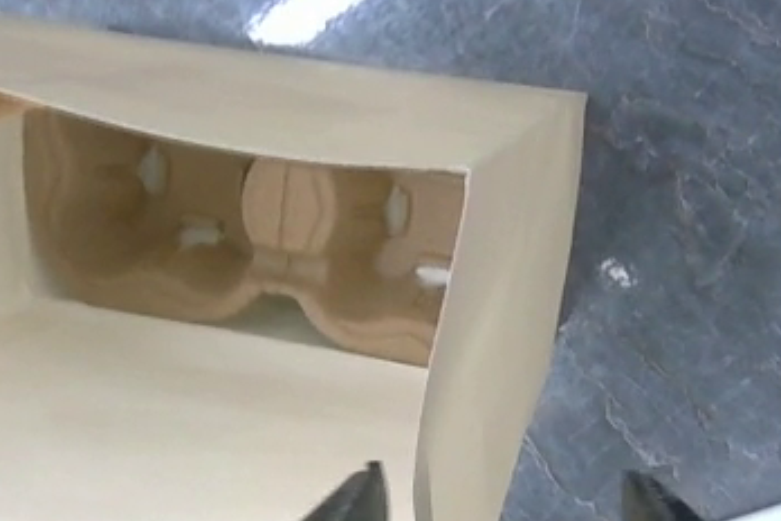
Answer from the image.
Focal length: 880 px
<question>How far ahead along the tool axis is the tan paper bag @ column 32, row 465 from the TCP in mm? Just the number.</question>
<answer>58</answer>
<question>How far do the fingertips need to slide left or right to match up with the tan paper bag @ column 32, row 465 in mm? Just the number. Positive means right.</question>
<answer>-132</answer>
